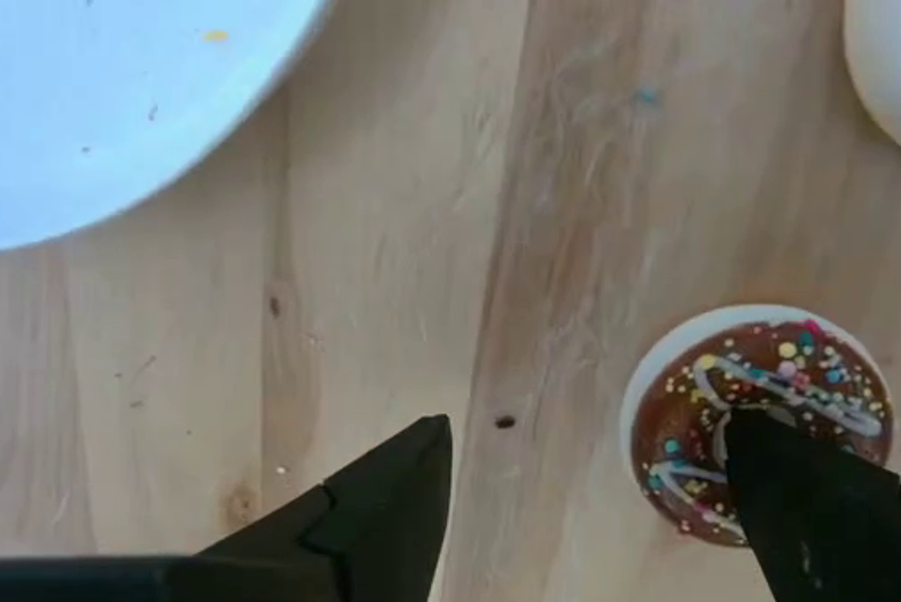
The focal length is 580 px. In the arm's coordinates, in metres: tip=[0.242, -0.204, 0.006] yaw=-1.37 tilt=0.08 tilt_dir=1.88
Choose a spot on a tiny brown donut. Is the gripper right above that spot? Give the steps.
Tiny brown donut: pixel (683, 419)
Going straight down, the gripper lands at: (583, 377)
Offset right in the picture ≈ 0.019 m
Offset up in the picture ≈ 0.000 m
Picture right, in the arm's axes = (cos(yaw), sin(yaw)) = (cos(-1.37), sin(-1.37)) = (0.199, -0.980)
Picture up, in the arm's axes = (-sin(yaw), cos(yaw)) = (0.980, 0.199)
Move = offset right · picture right + offset up · picture up = 0.019 · (0.199, -0.980) + 0.000 · (0.980, 0.199) = (0.004, -0.019) m
Target = tip + move = (0.242, -0.204) + (0.004, -0.019) = (0.246, -0.223) m
Length of the move = √(0.004² + (-0.019)²) = 0.019 m
Lined up (within 0.02 m)? 0.019 < 0.02, so yes
